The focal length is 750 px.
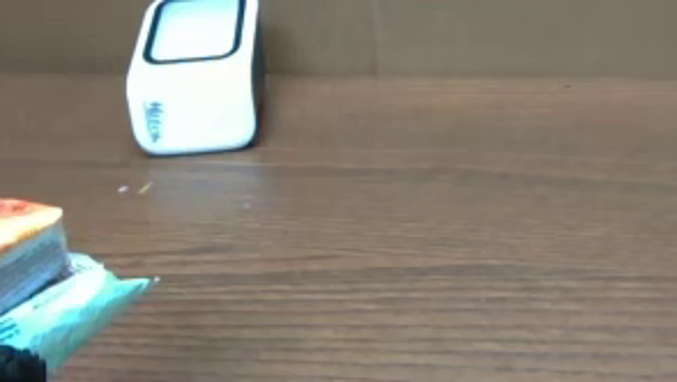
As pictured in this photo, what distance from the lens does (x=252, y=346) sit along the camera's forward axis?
14.90 inches

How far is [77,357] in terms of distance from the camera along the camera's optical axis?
0.388 meters

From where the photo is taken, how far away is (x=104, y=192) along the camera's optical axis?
0.528m

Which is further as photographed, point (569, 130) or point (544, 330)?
point (569, 130)

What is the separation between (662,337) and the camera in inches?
13.72

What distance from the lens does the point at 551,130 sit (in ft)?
1.745

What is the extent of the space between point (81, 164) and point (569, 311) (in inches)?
14.66

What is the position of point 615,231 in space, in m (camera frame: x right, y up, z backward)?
(0.161, -0.023, -0.423)

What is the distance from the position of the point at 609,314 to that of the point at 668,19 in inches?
11.84

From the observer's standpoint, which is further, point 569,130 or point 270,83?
point 270,83

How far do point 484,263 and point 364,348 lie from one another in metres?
0.088

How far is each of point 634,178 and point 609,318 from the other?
136 millimetres

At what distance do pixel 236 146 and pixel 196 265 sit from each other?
13.7 cm

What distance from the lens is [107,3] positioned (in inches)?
27.46

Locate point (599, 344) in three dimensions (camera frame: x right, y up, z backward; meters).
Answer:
(0.123, -0.072, -0.350)

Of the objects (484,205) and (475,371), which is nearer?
(475,371)

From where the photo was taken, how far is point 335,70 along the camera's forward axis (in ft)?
2.183

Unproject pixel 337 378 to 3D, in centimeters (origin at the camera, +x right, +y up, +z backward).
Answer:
(0.1, -8.5, -35.3)

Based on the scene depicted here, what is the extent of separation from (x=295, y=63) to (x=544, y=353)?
0.400 metres

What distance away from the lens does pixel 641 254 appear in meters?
0.402

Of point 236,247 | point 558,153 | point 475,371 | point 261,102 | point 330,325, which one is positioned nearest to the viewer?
point 475,371

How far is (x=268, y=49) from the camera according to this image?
0.674m

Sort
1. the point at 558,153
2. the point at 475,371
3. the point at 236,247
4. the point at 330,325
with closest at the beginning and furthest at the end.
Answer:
the point at 475,371 → the point at 330,325 → the point at 236,247 → the point at 558,153
